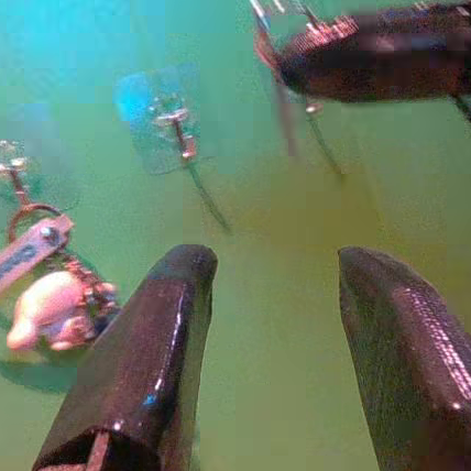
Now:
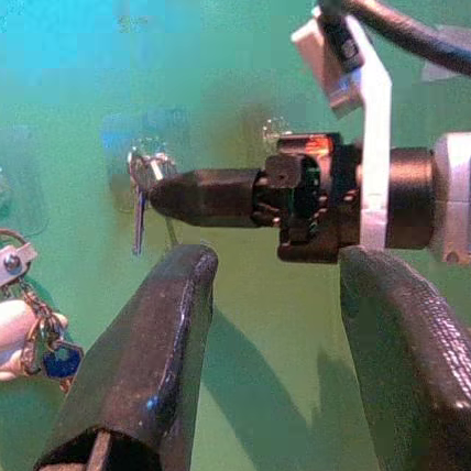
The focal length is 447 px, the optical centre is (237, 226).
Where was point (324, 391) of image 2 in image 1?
hidden
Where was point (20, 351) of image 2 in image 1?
[72, 320]
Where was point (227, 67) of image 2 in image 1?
[233, 13]
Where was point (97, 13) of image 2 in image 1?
out of view
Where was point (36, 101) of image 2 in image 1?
[49, 75]
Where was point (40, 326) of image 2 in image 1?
[87, 293]
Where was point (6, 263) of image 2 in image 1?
[45, 236]
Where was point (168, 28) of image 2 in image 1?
out of view
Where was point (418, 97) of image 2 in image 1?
hidden
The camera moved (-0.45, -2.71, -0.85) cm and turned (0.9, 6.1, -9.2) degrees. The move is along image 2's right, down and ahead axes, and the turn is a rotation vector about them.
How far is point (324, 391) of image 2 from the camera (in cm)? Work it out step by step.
Match in image 1: hidden, so can't triangulate
Estimated depth ≈ 35.6 cm
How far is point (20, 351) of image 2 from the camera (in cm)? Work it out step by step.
Match in image 1: (72, 320)
Lens distortion: small
Corrected for the turn = (72, 320) rotated by (-0.9, -6.1, 9.2) degrees = (1, 299)
Shift in y = 299 - 351 = -52 px
Pixels from centre = 299 - 226 = 73 px
Depth = (focal length * move down - pixels from centre * move ahead) / shift = (447 * (-2.71) - 73 * (-0.85)) / (-52) = (-1211.37 - (-62.05)) / (-52) = -1149.32 / (-52) = 22.1 cm
